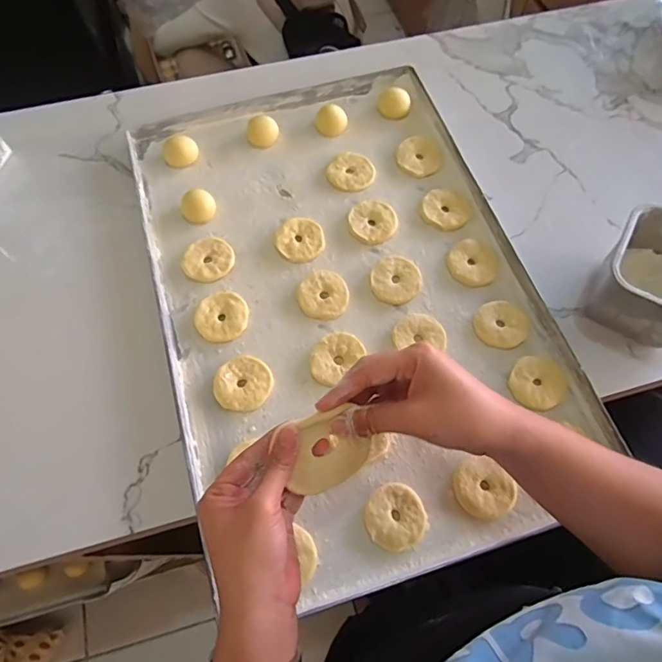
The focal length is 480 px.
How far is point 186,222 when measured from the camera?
23.37 inches

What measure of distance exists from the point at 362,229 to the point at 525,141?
0.901 feet

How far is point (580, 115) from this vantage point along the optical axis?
0.676 meters

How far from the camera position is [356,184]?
622 millimetres

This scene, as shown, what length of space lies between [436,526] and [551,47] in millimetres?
716

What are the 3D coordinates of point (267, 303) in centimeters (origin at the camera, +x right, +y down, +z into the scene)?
(-7.3, -3.2, 55.5)

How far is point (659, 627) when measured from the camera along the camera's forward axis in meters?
0.215

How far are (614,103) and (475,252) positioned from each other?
0.342 meters

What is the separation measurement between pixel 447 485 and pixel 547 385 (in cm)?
15.1

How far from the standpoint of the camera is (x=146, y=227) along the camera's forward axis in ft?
1.921

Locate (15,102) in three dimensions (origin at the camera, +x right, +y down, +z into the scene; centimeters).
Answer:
(-81.1, -58.6, 124.2)

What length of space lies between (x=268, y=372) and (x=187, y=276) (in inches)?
6.08

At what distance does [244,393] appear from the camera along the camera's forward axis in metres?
0.503

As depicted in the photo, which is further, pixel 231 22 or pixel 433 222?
pixel 231 22

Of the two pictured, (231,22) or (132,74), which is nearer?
(231,22)

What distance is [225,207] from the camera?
0.607m

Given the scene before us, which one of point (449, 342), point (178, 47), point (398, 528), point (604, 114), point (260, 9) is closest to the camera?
point (398, 528)

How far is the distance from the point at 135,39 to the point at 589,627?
6.166ft

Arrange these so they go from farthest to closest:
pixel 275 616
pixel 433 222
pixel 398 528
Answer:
pixel 433 222 → pixel 398 528 → pixel 275 616

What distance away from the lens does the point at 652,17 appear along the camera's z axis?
2.468 ft

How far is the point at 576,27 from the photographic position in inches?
29.89

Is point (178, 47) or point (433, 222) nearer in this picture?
point (433, 222)

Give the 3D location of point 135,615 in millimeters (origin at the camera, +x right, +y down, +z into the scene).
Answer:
(-467, 681, 1159)
